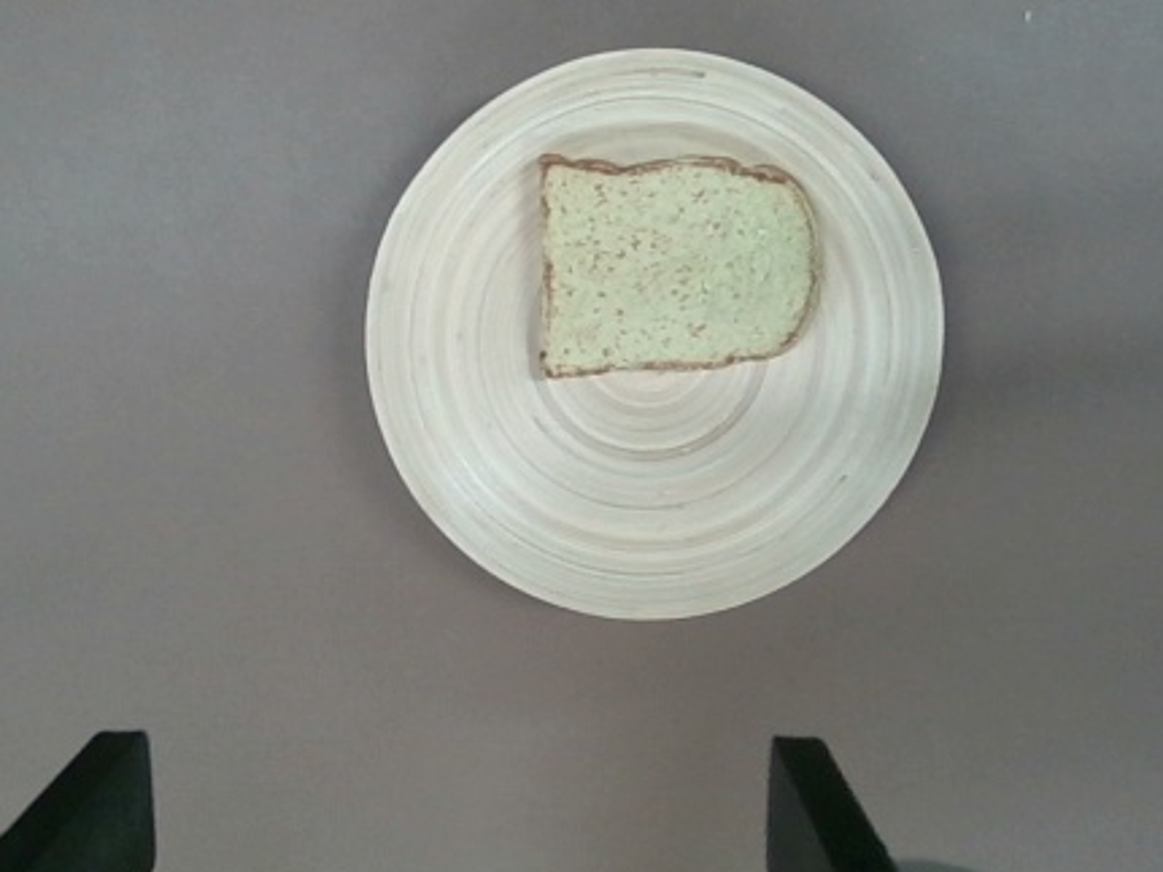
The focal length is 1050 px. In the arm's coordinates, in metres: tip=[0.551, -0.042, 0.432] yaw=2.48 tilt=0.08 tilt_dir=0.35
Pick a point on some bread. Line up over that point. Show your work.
Bread: at (684, 263)
Going straight down, the gripper lands at: (542, 393)
Gap right in the picture: about 0.076 m
Gap up in the picture: about 0.072 m
Picture right, in the arm's axes = (cos(yaw), sin(yaw)) = (cos(2.48), sin(2.48)) = (-0.789, 0.614)
Picture up, in the arm's axes = (-sin(yaw), cos(yaw)) = (-0.614, -0.789)
Move = gap right * picture right + gap up * picture up = 0.076 * (-0.789, 0.614) + 0.072 * (-0.614, -0.789) = (-0.104, -0.010) m
Target = tip + move = (0.551, -0.042) + (-0.104, -0.010) = (0.447, -0.052) m
Distance to move = sqrt((-0.104)^2 + (-0.010)^2) = 0.104 m
Lined up before moving (within 0.02 m)? 0.104 >= 0.02, so no
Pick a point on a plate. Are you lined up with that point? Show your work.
Plate: at (640, 498)
Going straight down, the gripper lands at: (542, 393)
Gap right in the picture: about 0.054 m
Gap up in the picture: about -0.060 m
Picture right, in the arm's axes = (cos(yaw), sin(yaw)) = (cos(2.48), sin(2.48)) = (-0.789, 0.614)
Picture up, in the arm's axes = (-sin(yaw), cos(yaw)) = (-0.614, -0.789)
Move = gap right * picture right + gap up * picture up = 0.054 * (-0.789, 0.614) + (-0.060) * (-0.614, -0.789) = (-0.006, 0.080) m
Target = tip + move = (0.551, -0.042) + (-0.006, 0.080) = (0.545, 0.038) m
Distance to move = sqrt((-0.006)^2 + 0.080^2) = 0.080 m
Lined up (within 0.02 m)? 0.080 >= 0.02, so no
